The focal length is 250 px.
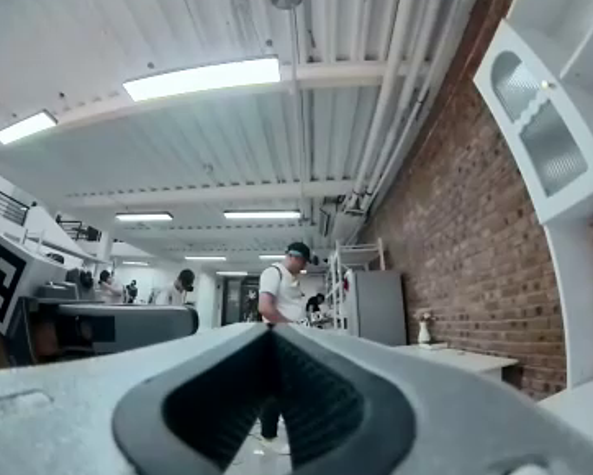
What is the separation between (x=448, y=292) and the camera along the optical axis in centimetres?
184.0

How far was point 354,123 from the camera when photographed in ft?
8.245

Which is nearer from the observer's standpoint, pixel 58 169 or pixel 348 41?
pixel 348 41

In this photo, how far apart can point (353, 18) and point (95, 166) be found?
3823mm

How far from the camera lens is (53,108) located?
1769mm

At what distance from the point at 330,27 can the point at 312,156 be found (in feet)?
5.724

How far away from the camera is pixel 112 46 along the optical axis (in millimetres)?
1323

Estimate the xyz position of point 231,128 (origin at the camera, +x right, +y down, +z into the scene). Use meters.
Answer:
(-0.708, -1.191, 2.487)

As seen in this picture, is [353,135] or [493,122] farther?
[353,135]

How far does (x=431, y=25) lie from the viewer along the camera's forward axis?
1.061 metres

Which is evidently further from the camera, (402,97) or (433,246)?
(433,246)

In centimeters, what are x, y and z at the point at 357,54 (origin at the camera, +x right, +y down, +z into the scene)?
(53.4, -146.5, 167.0)

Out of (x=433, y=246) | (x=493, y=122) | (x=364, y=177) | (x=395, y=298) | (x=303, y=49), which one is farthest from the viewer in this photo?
(x=364, y=177)

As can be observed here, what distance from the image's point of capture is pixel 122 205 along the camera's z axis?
380.4cm

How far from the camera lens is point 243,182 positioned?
366.4 centimetres

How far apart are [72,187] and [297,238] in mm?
4411

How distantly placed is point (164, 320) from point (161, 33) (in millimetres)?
2170

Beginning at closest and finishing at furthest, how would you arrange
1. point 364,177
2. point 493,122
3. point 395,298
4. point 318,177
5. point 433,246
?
1. point 493,122
2. point 433,246
3. point 395,298
4. point 364,177
5. point 318,177

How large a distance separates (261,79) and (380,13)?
1037 millimetres

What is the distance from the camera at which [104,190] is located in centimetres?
364.8

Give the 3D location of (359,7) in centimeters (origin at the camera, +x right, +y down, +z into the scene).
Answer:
(48.5, -158.5, 127.7)

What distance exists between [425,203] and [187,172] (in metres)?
3.065

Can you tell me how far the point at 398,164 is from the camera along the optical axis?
2668 mm
